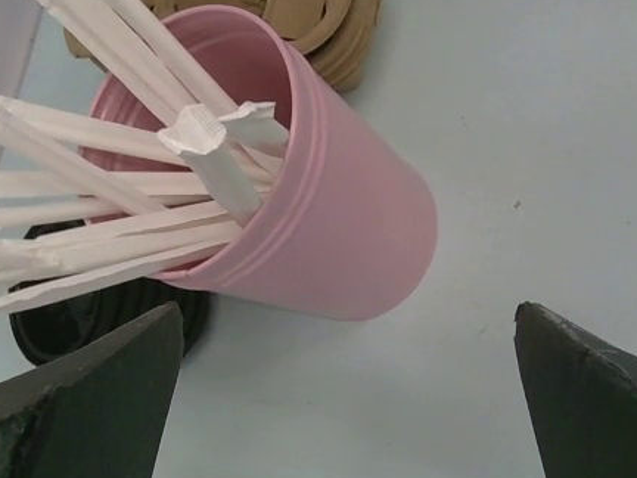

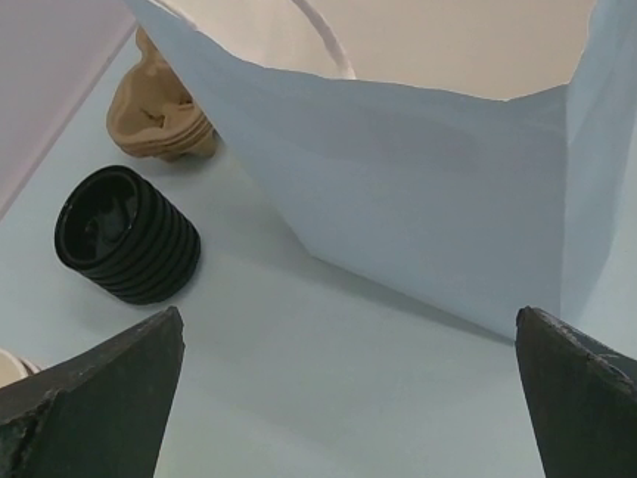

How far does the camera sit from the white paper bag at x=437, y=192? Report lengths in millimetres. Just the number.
243
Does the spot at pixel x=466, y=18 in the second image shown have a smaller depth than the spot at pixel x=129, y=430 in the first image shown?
No
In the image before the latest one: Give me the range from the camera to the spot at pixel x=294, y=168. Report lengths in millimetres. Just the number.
193
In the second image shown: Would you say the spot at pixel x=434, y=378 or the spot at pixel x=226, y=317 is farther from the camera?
spot at pixel x=226, y=317
